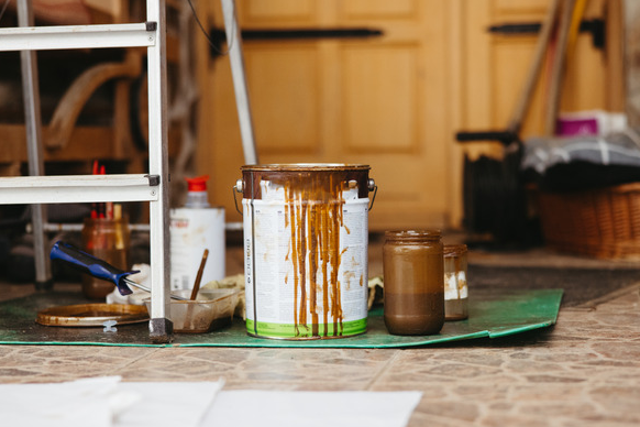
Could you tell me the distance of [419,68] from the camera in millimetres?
3779

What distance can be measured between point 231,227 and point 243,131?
0.23 meters

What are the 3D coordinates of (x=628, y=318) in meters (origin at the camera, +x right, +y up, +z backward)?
(0.60, -0.21, -1.71)

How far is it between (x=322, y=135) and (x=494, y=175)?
992 millimetres

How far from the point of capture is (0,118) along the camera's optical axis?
9.19 ft

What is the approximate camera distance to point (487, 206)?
3.10 m

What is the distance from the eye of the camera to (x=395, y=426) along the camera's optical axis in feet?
3.30

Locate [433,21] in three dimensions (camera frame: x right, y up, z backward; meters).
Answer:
(0.49, 0.83, -3.75)

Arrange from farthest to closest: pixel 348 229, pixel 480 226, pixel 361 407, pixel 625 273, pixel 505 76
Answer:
1. pixel 505 76
2. pixel 480 226
3. pixel 625 273
4. pixel 348 229
5. pixel 361 407

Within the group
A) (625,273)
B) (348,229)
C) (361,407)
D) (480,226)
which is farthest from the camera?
(480,226)

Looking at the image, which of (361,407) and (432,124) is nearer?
(361,407)

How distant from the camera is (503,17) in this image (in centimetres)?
371

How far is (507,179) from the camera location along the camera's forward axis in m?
3.08

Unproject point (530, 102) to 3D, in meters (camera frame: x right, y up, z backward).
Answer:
(0.89, 0.47, -3.69)

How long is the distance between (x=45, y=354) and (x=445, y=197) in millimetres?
2535

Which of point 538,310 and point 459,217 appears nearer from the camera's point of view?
point 538,310

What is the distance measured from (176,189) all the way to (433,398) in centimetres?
269

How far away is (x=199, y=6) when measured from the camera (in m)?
3.85

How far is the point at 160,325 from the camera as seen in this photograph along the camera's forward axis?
1541mm

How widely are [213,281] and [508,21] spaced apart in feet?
7.58

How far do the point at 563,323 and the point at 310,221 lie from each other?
0.55 m

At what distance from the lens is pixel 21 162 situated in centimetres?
239
